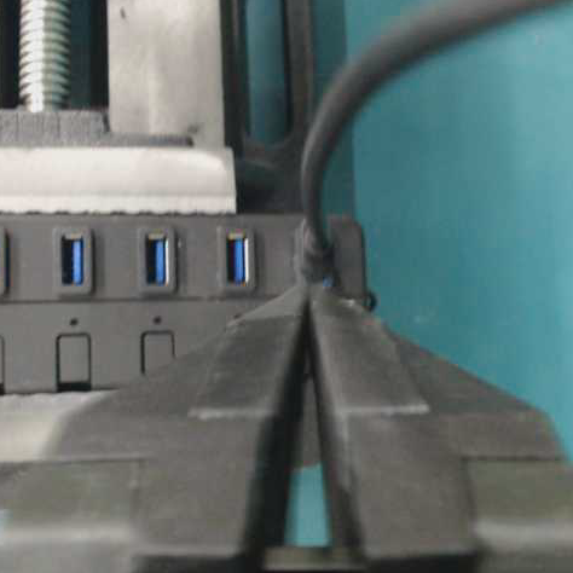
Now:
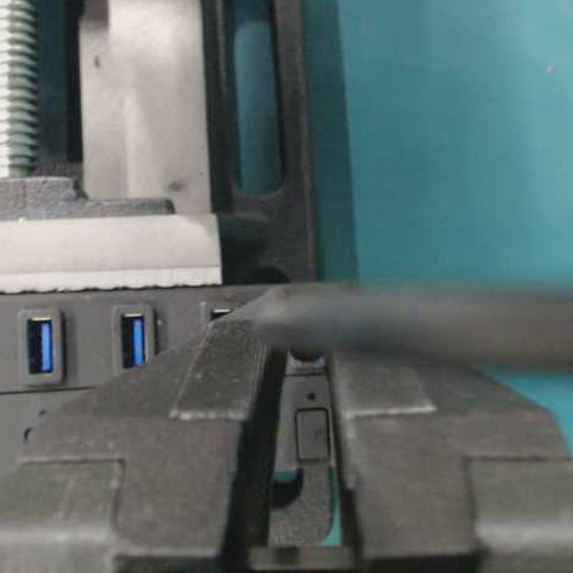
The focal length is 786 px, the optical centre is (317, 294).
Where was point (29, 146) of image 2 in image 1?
[62, 85]
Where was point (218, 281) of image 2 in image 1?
[232, 210]
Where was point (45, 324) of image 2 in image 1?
[77, 242]
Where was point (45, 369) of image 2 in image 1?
[76, 281]
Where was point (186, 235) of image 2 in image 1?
[204, 167]
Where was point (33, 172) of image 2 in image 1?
[65, 107]
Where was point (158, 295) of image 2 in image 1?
[179, 220]
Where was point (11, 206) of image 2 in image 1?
[46, 136]
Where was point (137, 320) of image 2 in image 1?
[159, 242]
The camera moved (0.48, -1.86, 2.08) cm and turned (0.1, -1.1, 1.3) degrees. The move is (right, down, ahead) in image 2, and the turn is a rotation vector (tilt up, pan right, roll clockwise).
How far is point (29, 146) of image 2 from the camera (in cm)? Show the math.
Match in image 1: (62, 85)
Lens distortion: small
Without the rotation = (62, 85) rotated by (-0.1, 1.1, -1.3) degrees = (74, 93)
Parallax in y = 93 - 146 = -53 px
Pixels from centre = 93 - 294 = -201 px
Depth = (focal length * move down - pixels from centre * move ahead) / parallax = (786 * (-1.86) - (-201) * 2.08) / (-53) = (-1461.96 - (-418.08)) / (-53) = -1043.88 / (-53) = 19.7 cm
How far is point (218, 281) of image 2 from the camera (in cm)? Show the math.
Match in image 1: (232, 210)
Lens distortion: small
Without the rotation = (232, 210) rotated by (-0.1, 1.1, -1.3) degrees = (245, 213)
Parallax in y = 213 - 281 = -68 px
Pixels from centre = 213 - 294 = -81 px
Depth = (focal length * move down - pixels from centre * move ahead) / parallax = (786 * (-1.86) - (-81) * 2.08) / (-68) = (-1461.96 - (-168.48)) / (-68) = -1293.48 / (-68) = 19.0 cm
